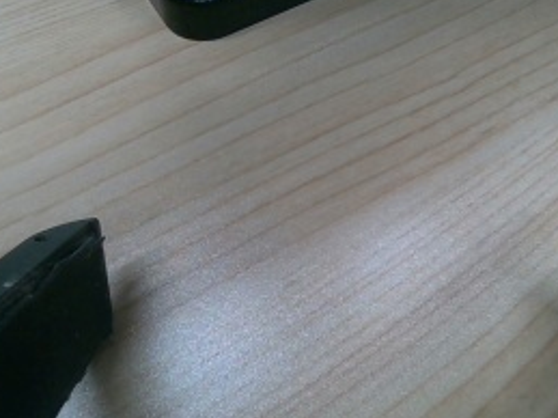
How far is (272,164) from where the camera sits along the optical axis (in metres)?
0.11

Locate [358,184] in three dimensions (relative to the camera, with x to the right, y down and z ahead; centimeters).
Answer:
(1.9, -0.6, 11.1)

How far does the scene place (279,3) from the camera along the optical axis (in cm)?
13.2

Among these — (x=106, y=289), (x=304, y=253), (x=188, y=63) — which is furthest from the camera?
(x=188, y=63)

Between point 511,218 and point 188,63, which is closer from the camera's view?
point 511,218

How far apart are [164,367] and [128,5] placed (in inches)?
4.12

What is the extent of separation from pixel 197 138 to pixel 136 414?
2.51 inches

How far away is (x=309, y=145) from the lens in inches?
4.57

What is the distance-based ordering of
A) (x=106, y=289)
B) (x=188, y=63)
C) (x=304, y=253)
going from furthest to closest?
(x=188, y=63) → (x=304, y=253) → (x=106, y=289)

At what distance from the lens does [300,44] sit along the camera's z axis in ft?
0.43

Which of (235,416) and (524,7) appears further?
(524,7)

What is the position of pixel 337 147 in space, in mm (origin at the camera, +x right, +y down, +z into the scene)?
(14, -15, 116)

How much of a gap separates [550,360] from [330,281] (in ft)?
0.15

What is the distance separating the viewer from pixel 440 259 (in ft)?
0.34

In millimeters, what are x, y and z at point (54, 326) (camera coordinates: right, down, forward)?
(-32, 17, 68)

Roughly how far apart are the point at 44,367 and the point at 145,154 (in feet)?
0.20

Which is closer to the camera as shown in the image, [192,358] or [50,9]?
[192,358]

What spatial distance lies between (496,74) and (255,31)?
68 mm

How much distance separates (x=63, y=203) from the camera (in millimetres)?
111

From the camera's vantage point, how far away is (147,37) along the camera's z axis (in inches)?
5.23

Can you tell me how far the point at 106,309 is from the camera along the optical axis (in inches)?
3.26

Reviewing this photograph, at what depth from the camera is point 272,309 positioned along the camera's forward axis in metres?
0.10

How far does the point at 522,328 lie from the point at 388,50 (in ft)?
0.26
